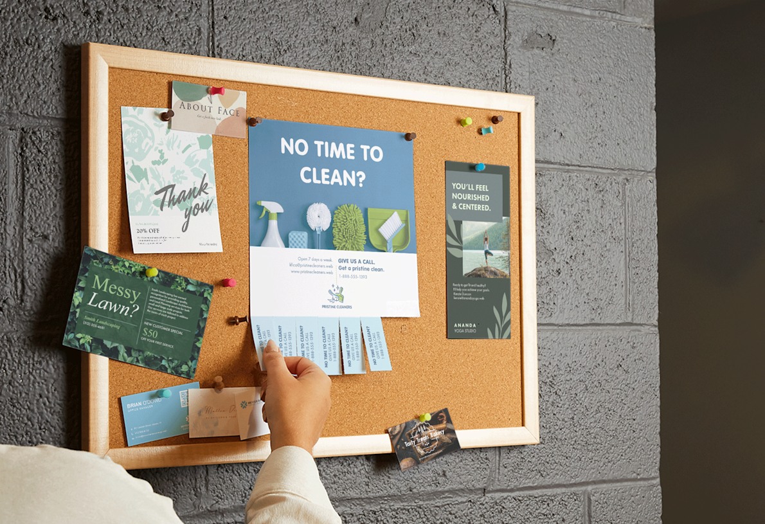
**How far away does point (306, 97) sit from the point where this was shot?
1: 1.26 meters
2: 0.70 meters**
1

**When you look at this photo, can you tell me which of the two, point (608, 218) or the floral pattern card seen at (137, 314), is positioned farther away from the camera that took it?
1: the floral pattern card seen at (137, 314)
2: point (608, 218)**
2

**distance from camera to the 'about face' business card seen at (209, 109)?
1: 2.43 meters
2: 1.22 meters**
2

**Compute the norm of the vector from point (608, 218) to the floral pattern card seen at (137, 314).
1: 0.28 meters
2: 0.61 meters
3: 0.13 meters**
2

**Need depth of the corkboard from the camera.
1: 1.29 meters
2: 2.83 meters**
1

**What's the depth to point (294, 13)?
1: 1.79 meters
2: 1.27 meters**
2

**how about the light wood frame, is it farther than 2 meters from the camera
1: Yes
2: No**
2

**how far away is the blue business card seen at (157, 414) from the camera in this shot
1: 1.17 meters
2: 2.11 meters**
1

